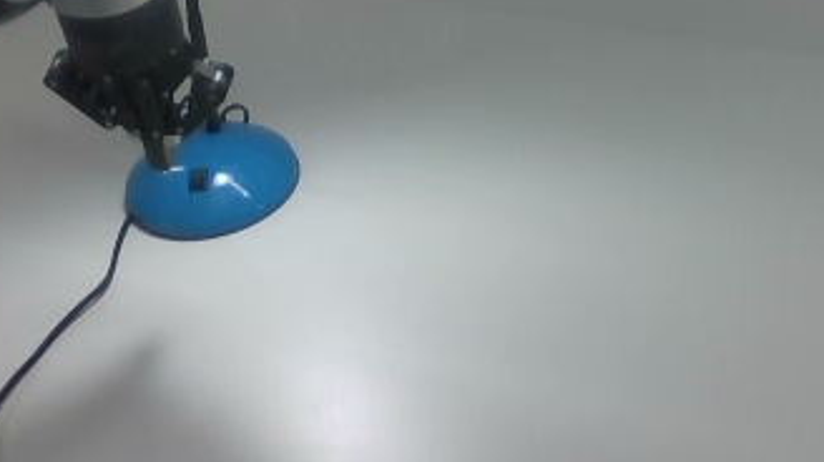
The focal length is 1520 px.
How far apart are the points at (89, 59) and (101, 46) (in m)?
0.02
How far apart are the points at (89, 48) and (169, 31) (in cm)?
5.1
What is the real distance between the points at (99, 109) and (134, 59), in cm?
9.2
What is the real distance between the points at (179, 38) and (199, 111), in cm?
5.9
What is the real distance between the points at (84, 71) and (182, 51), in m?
0.07
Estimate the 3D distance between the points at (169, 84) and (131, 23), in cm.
7.6
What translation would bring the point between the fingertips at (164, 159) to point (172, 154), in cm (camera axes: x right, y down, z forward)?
0.8, -0.4, -1.7
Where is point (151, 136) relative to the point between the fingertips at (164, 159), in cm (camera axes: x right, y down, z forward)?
-0.3, -1.7, -3.2
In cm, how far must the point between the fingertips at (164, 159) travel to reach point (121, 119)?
5.2
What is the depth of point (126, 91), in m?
1.02
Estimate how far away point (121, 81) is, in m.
1.01
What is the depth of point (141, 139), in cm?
106.1
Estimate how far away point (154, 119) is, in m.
1.03
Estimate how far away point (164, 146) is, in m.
1.06
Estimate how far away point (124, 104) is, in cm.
102.0
